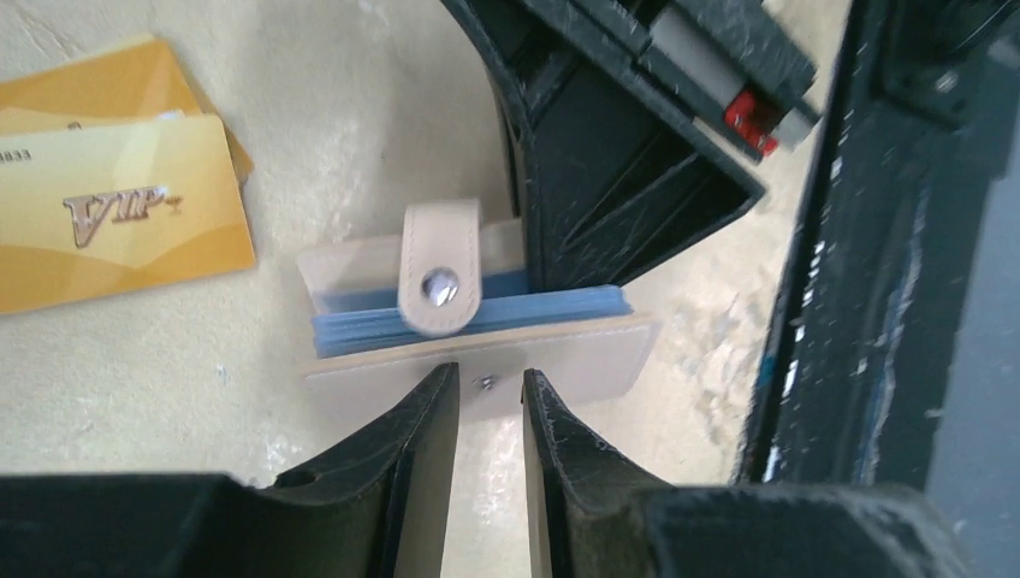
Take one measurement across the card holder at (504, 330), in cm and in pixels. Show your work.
Real span ≈ 9.3 cm
Edges: (312, 326), (623, 293)
Span in the image = √((623 − 312)² + (326 − 293)²) = 313 px
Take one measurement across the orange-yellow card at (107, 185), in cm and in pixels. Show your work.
Real span ≈ 5.4 cm
Edges: (97, 128), (128, 291)
Span in the image = √((128 − 97)² + (291 − 128)²) = 166 px
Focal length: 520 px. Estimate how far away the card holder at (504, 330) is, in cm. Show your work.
Depth = focal length × real span / span in the image = 520 × 9.3 / 313 = 15.5 cm
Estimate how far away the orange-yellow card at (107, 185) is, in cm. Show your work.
Depth = focal length × real span / span in the image = 520 × 5.4 / 166 = 16.9 cm
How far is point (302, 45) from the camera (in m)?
0.195
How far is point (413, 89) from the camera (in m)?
0.208
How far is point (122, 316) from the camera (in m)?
0.180
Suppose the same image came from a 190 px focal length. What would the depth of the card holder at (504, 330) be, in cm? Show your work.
Depth = focal length × real span / span in the image = 190 × 9.3 / 313 = 5.6 cm
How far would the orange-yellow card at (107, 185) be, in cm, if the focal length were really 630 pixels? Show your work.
Depth = focal length × real span / span in the image = 630 × 5.4 / 166 = 20.5 cm
